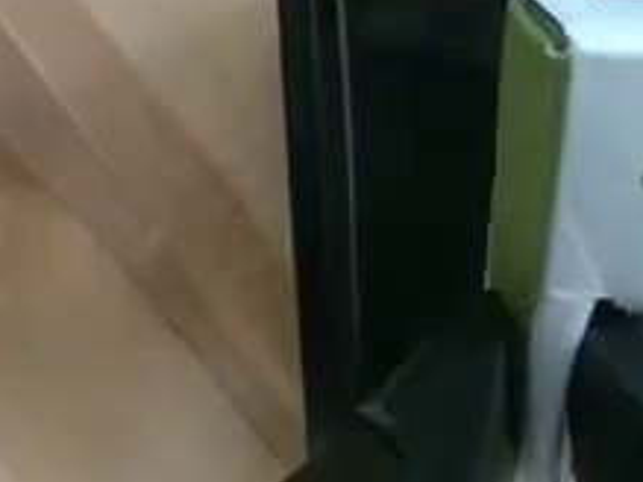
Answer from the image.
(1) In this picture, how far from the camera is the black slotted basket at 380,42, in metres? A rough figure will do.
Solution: The black slotted basket at 380,42 appears at a camera distance of 0.17 metres.
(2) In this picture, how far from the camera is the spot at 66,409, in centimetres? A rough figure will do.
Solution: The spot at 66,409 appears at a camera distance of 18 centimetres.
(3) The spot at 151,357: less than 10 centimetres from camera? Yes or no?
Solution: no
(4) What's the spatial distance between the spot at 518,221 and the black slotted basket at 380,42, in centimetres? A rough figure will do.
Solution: The real-world distance between the spot at 518,221 and the black slotted basket at 380,42 is approximately 8 centimetres.
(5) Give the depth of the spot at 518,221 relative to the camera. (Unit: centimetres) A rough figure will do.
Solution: Along the camera's viewing axis, the spot at 518,221 is 10 centimetres out.
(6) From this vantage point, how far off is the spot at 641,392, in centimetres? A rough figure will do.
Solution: The distance from the camera to the spot at 641,392 is 8 centimetres.
